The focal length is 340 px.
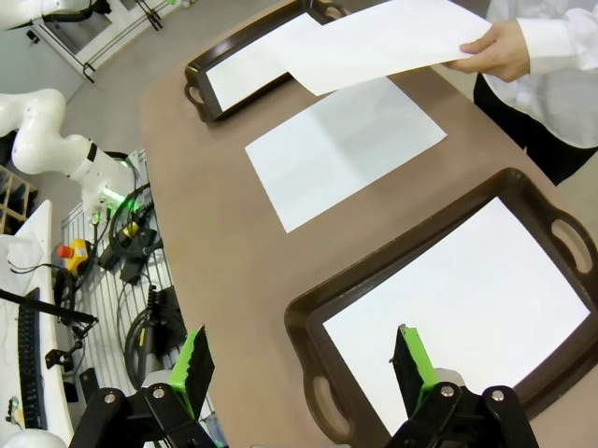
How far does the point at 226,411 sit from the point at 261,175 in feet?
1.269

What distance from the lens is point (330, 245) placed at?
48.1 cm

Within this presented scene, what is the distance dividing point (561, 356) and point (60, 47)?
480.0 centimetres

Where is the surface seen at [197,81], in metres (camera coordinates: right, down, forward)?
(-0.261, -0.384, 0.765)

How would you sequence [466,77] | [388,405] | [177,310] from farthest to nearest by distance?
[466,77] → [177,310] → [388,405]

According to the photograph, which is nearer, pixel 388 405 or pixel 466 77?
pixel 388 405

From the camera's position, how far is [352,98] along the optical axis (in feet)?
1.883

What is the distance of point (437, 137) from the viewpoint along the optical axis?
0.486m

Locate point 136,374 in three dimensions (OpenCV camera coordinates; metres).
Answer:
(-0.378, 0.325, 0.666)

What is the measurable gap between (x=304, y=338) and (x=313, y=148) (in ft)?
1.018

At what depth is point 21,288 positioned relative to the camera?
0.873 meters

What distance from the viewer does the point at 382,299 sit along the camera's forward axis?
420 millimetres

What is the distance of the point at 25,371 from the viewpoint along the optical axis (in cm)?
69.6

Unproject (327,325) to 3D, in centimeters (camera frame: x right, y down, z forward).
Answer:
(3.5, 12.1, 43.2)

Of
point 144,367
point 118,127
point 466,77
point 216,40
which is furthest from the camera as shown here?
point 118,127

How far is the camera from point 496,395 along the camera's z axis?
3.21 inches

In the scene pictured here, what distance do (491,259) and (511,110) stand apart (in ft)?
1.514

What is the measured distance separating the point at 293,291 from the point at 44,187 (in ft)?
11.257

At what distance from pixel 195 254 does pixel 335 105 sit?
0.365 m

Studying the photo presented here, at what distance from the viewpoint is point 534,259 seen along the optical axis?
14.34 inches

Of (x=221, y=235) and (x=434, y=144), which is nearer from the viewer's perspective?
(x=434, y=144)

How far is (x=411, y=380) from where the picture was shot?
106 millimetres

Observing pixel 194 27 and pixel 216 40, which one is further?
pixel 194 27
